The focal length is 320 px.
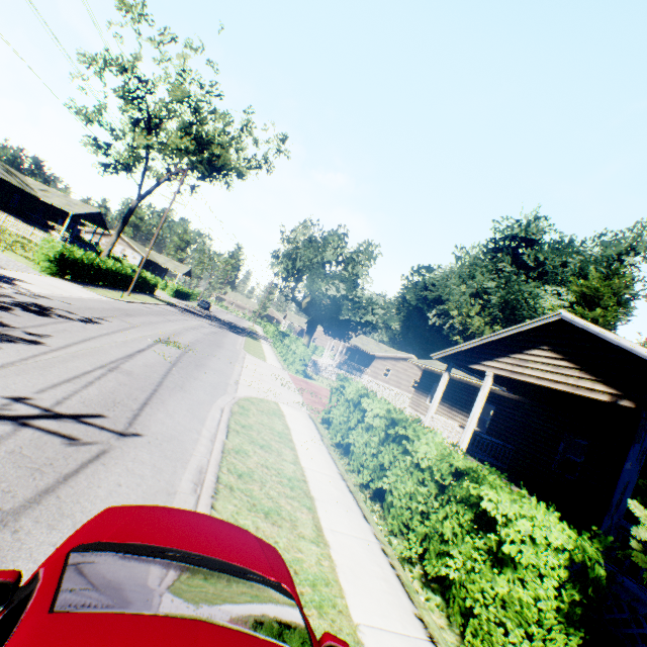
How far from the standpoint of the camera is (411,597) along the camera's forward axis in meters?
4.73

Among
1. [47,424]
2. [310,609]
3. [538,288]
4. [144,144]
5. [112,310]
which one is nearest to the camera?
[310,609]

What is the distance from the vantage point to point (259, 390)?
13750mm

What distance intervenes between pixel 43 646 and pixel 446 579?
5767 millimetres

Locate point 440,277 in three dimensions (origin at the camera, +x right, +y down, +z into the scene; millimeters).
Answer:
(20269, -7985, 56156)

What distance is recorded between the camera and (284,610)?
6.82 feet

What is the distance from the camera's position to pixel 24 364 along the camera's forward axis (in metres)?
6.98

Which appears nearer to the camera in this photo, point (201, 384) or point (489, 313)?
point (201, 384)

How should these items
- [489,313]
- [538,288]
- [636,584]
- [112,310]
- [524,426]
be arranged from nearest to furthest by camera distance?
1. [636,584]
2. [524,426]
3. [112,310]
4. [538,288]
5. [489,313]

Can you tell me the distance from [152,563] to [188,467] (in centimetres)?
399

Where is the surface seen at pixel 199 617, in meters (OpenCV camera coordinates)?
(-0.60, 1.42, 1.57)

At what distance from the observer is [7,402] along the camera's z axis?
17.6 ft

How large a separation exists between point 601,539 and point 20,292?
1842 cm

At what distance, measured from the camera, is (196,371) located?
41.2 ft

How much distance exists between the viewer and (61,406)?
19.5 ft

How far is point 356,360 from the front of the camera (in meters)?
55.2

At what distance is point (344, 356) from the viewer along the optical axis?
2443 inches

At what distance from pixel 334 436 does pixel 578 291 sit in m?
44.8

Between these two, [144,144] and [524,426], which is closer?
[524,426]

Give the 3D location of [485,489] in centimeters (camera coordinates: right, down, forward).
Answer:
(231, 237, 461)

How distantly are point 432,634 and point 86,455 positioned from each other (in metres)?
5.46

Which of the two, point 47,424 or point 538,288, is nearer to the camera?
point 47,424

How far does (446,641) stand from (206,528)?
3814 mm
